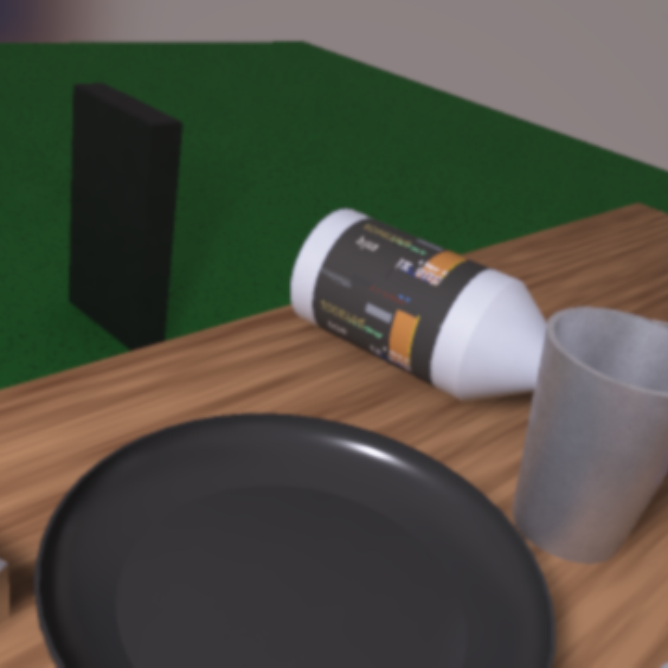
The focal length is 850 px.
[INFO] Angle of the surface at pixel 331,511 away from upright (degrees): 90
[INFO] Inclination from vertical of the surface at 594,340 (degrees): 7
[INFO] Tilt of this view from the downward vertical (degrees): 62
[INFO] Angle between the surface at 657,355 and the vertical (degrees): 7
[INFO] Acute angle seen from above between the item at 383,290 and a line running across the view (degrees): 37
